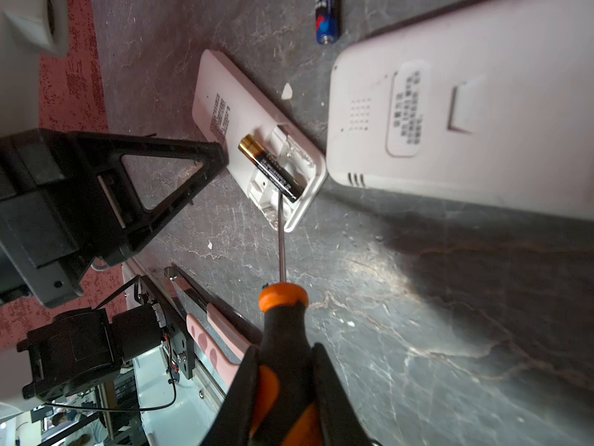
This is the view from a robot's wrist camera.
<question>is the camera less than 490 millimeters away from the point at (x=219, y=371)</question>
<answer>yes</answer>
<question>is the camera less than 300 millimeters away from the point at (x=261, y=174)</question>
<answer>yes</answer>
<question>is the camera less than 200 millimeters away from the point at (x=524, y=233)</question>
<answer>yes</answer>
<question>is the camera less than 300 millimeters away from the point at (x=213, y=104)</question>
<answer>yes</answer>
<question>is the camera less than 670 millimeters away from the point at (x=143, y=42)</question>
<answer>yes</answer>
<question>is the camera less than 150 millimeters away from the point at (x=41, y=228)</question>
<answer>yes</answer>
